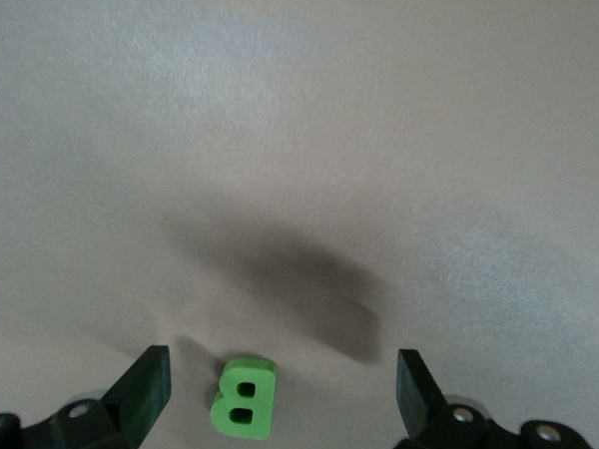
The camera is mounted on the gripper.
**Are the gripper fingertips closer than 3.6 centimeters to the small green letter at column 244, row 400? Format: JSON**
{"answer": true}

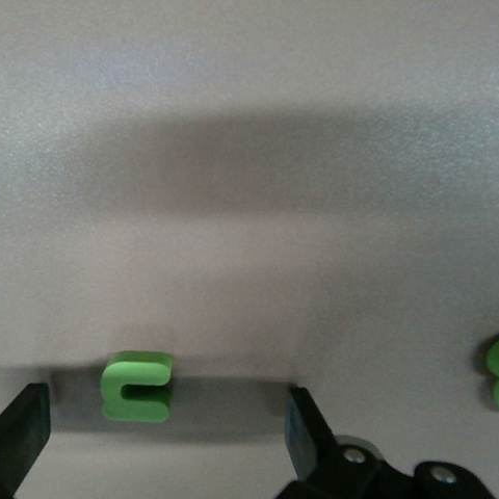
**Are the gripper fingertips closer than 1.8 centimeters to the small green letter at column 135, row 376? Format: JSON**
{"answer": false}

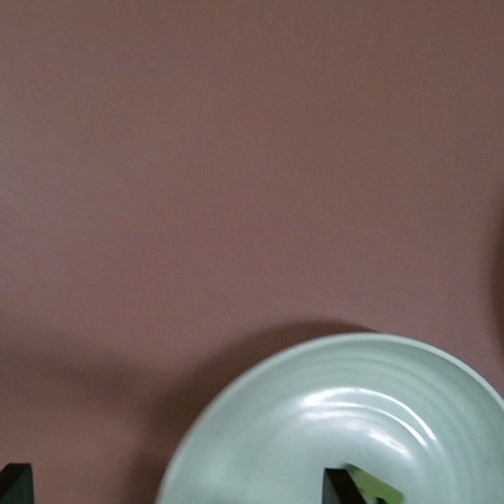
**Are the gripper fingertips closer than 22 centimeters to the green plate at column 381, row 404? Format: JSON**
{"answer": true}

